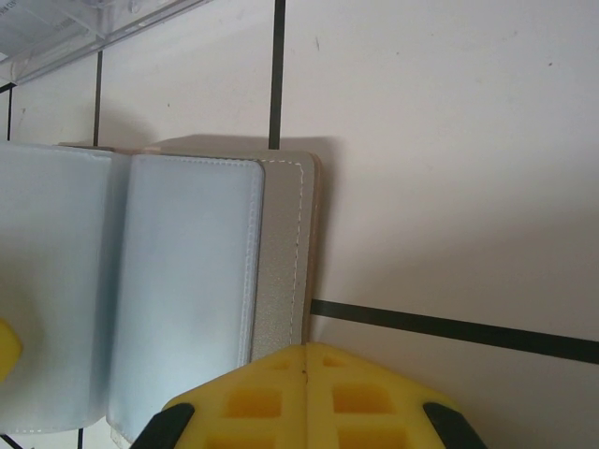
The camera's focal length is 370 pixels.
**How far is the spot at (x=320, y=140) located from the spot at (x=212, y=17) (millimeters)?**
63

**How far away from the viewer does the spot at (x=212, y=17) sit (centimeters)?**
12.2

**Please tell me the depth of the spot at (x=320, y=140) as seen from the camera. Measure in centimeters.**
9.7

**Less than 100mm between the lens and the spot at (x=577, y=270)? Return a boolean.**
True

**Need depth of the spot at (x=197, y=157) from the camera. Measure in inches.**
4.3

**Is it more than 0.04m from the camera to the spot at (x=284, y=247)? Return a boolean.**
True

